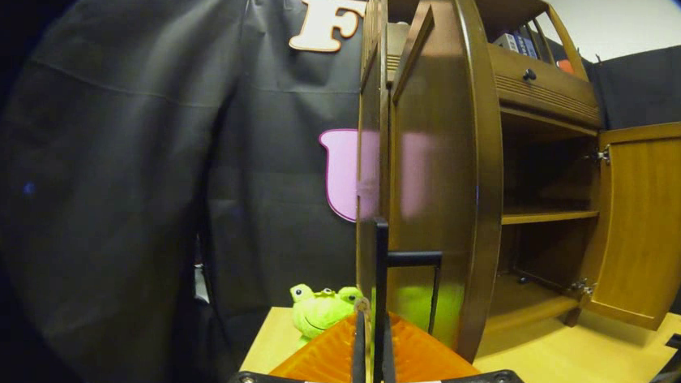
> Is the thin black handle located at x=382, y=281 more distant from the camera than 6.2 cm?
yes
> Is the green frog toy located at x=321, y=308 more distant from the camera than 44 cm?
no
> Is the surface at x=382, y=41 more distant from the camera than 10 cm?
yes
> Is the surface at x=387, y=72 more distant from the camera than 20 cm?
yes
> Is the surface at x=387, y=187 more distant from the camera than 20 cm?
yes
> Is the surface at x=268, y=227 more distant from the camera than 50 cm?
yes
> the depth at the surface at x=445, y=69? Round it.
roughly 13 cm
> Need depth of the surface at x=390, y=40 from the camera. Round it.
roughly 33 cm
